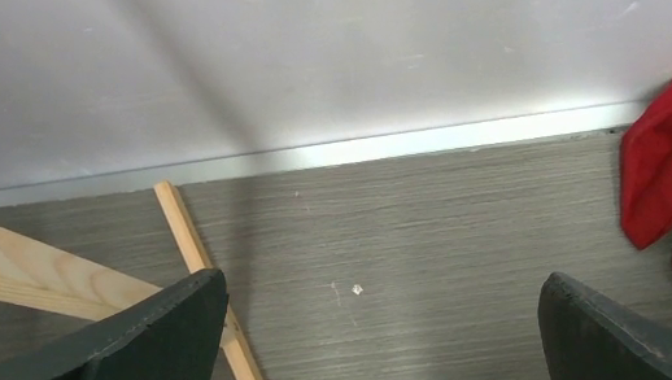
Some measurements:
1. Which one is farther, camera-wise: the spot at (502,202) or the spot at (57,296)?
the spot at (502,202)
2. Which one is farther, camera-wise: the spot at (334,27) or the spot at (86,99)?
the spot at (86,99)
3. Which one is farther, camera-wise: the spot at (520,47) or the spot at (66,129)?
the spot at (66,129)
4. What distance is the spot at (523,91) from the camera at? Use centimetres.
43.4 cm
